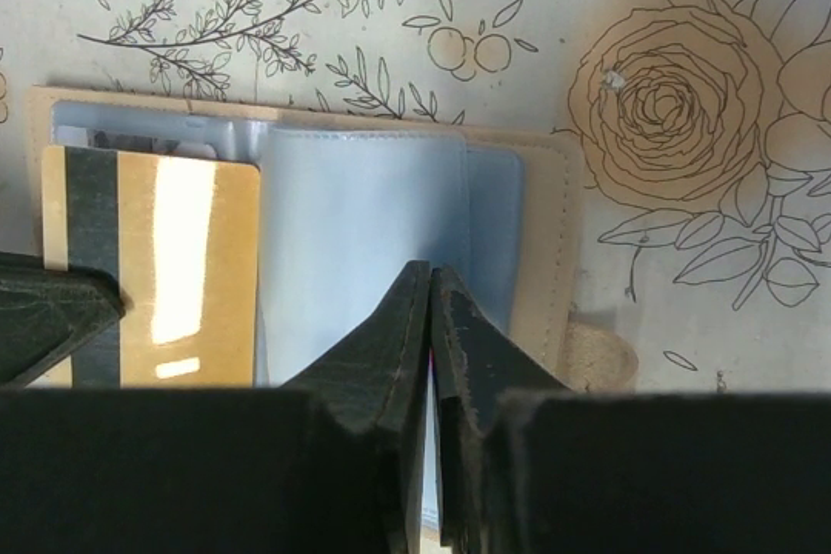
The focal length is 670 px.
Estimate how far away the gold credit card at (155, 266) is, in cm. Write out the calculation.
Real span ≈ 5.4 cm
Endpoints: (48, 266), (256, 266)
Span in the image = 256 - 48 = 208 px
Distance = focal length * real span / span in the image = 670 * 5.4 / 208 = 17.4 cm
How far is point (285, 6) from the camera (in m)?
0.160
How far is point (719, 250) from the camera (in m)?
0.133
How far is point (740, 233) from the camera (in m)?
0.131
